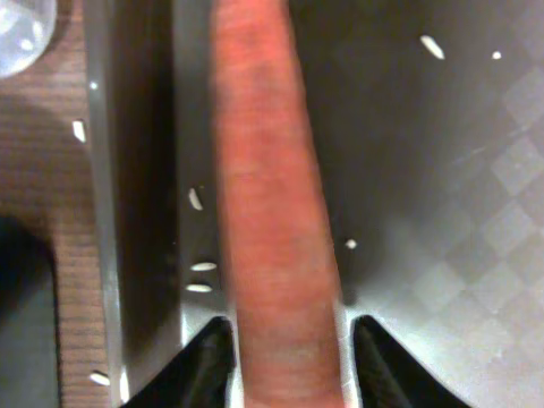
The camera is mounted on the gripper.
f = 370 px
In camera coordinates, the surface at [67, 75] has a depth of 0.095 m.
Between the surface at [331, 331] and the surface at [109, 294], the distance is 0.063 m.
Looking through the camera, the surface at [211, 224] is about 0.102 m away.
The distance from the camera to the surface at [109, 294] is 0.104 m.
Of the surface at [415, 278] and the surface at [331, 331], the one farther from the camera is the surface at [415, 278].
